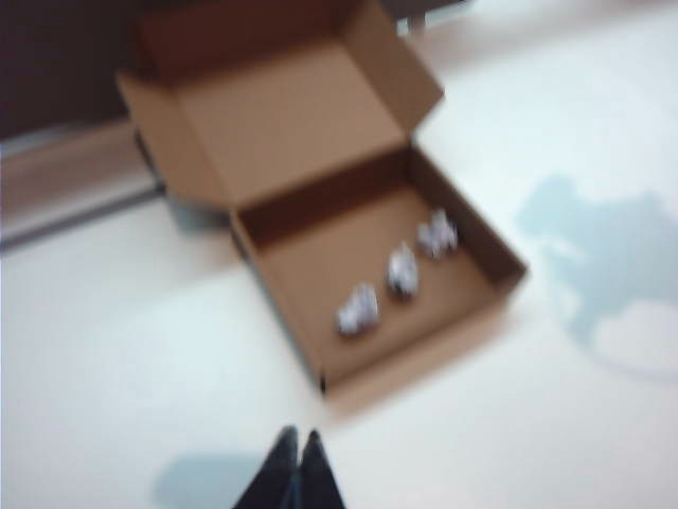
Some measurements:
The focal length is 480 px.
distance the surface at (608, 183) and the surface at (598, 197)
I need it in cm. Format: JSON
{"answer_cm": 2.6}

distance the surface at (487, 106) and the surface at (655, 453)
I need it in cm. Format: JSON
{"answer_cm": 41.9}

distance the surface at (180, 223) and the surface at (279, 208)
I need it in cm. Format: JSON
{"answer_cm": 11.6}

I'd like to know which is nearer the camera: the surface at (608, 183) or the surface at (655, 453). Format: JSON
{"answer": "surface at (655, 453)"}

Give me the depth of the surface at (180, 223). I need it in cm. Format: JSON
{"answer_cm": 51.0}

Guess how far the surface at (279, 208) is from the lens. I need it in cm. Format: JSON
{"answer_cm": 47.4}

